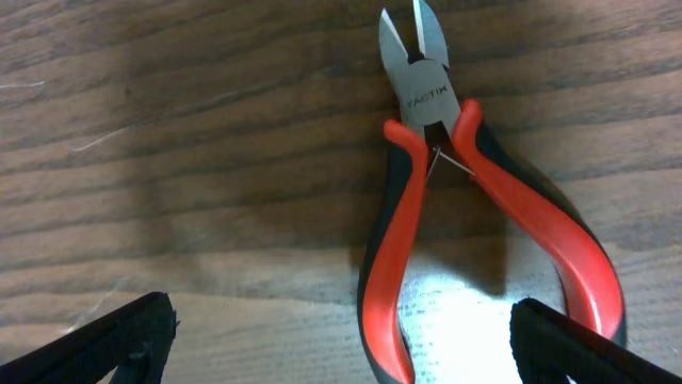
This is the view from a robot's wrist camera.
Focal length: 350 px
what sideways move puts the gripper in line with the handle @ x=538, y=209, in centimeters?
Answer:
Right: 4.9 cm
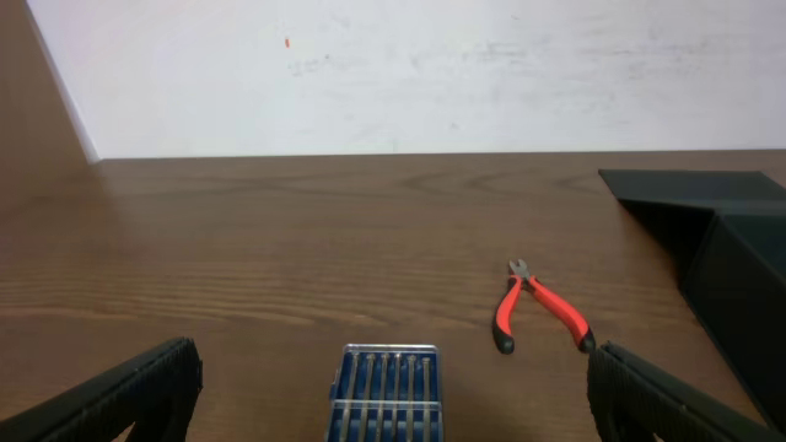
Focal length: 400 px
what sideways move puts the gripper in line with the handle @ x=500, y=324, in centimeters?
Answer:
Right: 8.0 cm
